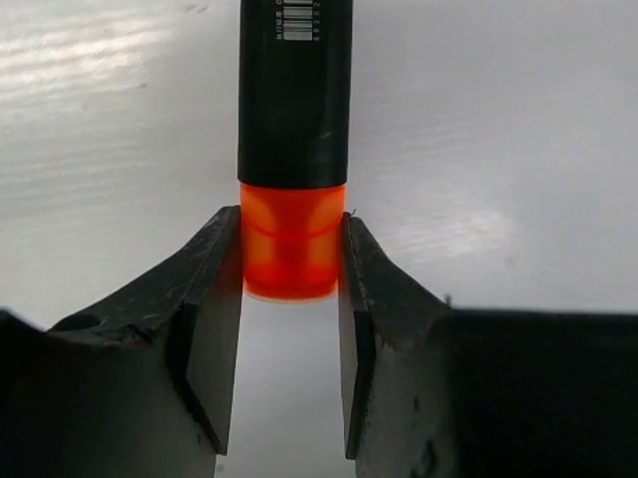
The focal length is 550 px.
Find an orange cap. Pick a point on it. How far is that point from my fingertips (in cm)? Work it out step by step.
Where the fingertips would meet: pixel (291, 225), depth ≈ 14.9 cm
Orange cap: pixel (290, 225), depth ≈ 13.4 cm
Forward = object depth - fingertip depth = 13.4 - 14.9 = -1.5 cm
Right of the fingertips ≈ 0.0 cm
Down from the fingertips ≈ -0.2 cm
Total distance = √(forward² + right² + down²) = √((-1.5)² + 0.0² + (-0.2)²) = 1.5 cm
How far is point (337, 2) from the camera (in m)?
0.12
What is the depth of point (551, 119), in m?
0.24
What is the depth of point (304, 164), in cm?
13.0
